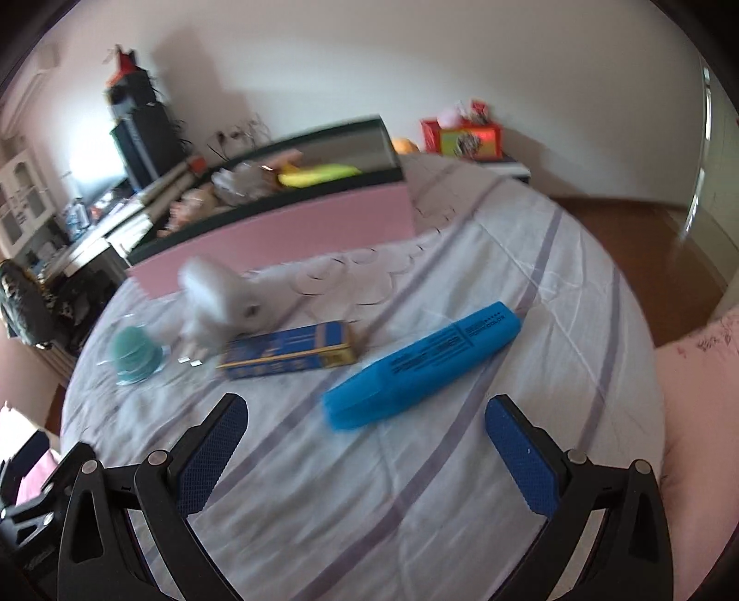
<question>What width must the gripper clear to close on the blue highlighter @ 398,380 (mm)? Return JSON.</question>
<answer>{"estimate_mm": 24}</answer>
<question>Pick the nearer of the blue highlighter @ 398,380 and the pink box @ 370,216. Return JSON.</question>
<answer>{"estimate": "blue highlighter"}</answer>
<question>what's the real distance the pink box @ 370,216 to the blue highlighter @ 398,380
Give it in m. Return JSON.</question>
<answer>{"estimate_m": 0.122}</answer>
